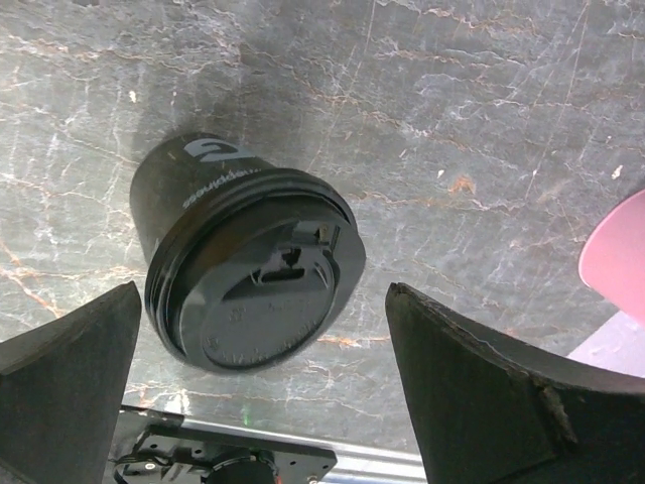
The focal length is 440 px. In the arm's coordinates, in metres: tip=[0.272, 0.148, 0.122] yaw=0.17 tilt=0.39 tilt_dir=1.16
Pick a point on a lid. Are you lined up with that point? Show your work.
Lid: at (258, 292)
Going straight down, the gripper lands at: (261, 289)
Gap right in the image ≈ -0.001 m
Gap up in the image ≈ -0.001 m
Image right, in the arm's axes = (cos(yaw), sin(yaw)) = (cos(0.17), sin(0.17)) = (0.986, 0.169)
Image up, in the arm's axes = (-sin(yaw), cos(yaw)) = (-0.169, 0.986)
Move = gap right * image right + gap up * image up = -0.001 * (0.986, 0.169) + (-0.001) * (-0.169, 0.986) = (-0.001, -0.001) m
Goal = tip + move = (0.272, 0.148) + (-0.001, -0.001) = (0.271, 0.147) m
Length of the move = sqrt((-0.001)^2 + (-0.001)^2) = 0.001 m
Lined up (within 0.02 m)? 0.001 < 0.02, so yes
